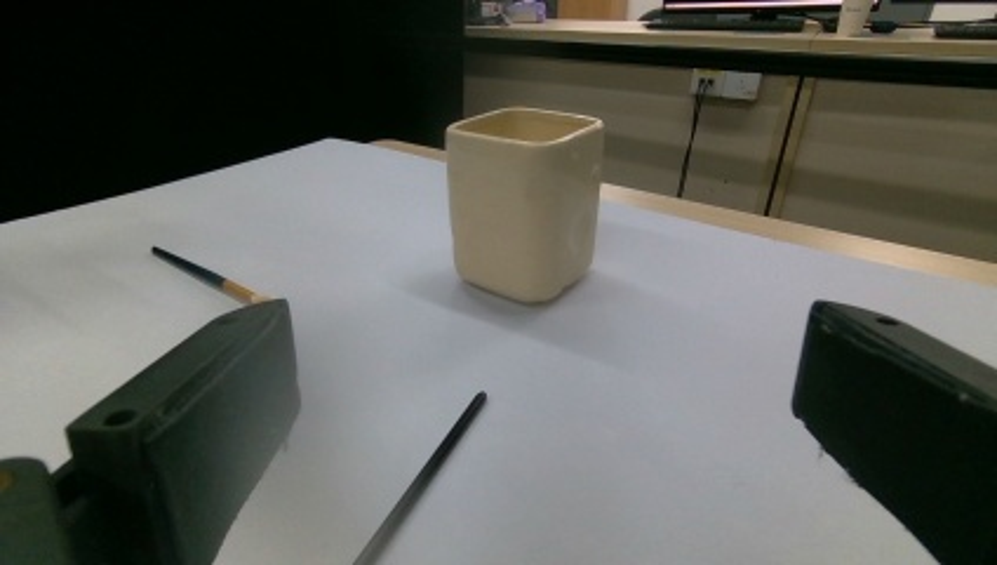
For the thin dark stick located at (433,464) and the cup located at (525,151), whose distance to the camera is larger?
the cup

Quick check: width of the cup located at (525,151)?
around 3.8 inches

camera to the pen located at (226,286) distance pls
around 14.0 inches

